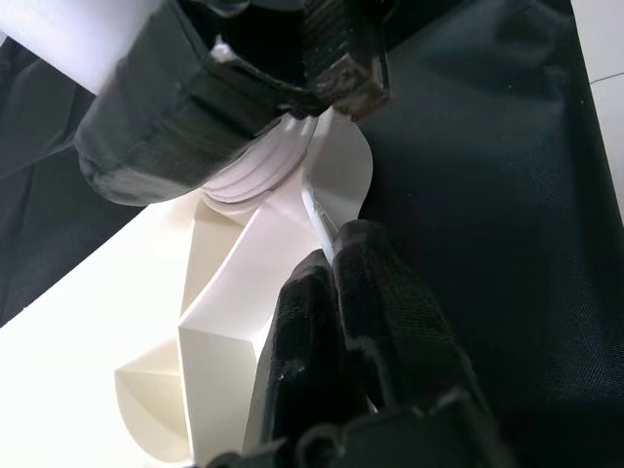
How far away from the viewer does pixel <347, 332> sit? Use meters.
0.062 meters
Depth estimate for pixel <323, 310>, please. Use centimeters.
6.7 centimeters
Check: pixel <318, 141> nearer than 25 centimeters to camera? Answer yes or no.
Yes
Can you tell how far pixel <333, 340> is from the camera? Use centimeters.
6.4 centimeters
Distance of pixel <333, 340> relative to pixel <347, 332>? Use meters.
0.003 meters
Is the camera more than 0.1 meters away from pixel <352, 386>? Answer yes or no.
No
